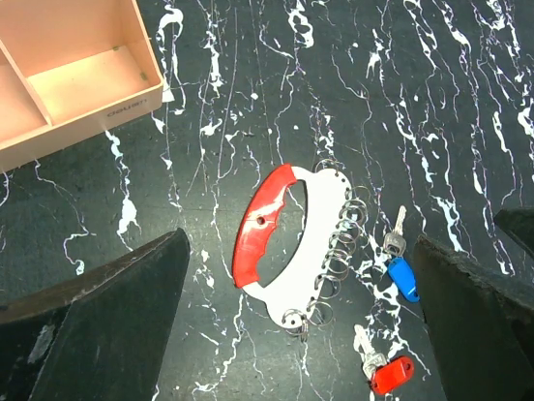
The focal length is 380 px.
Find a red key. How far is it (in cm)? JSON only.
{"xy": [390, 376], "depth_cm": 34.9}
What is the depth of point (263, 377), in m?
0.312
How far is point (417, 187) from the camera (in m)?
0.406
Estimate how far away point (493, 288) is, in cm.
8.9
